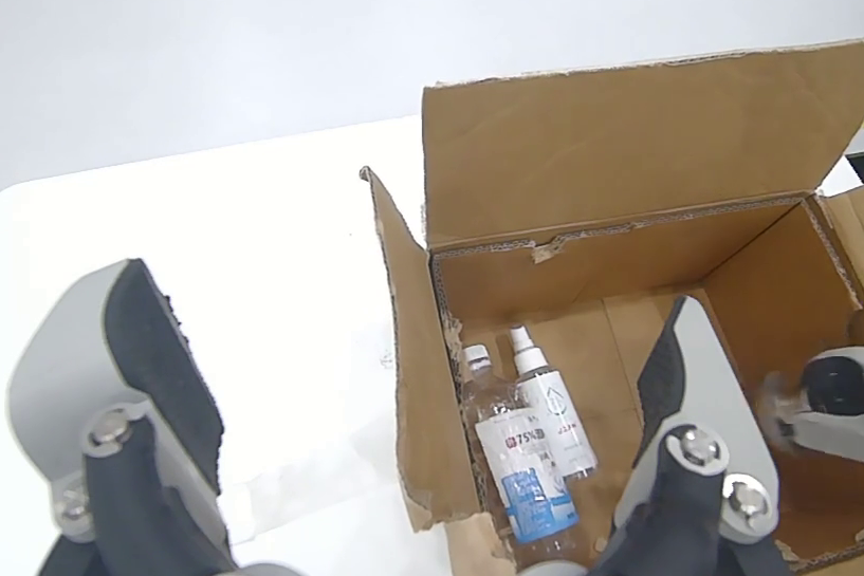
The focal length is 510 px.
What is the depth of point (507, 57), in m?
1.485
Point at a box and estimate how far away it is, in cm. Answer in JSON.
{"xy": [588, 196], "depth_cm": 33.6}
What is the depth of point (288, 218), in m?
0.534
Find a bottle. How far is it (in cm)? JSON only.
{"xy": [541, 386], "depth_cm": 43.5}
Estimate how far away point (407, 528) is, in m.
0.420
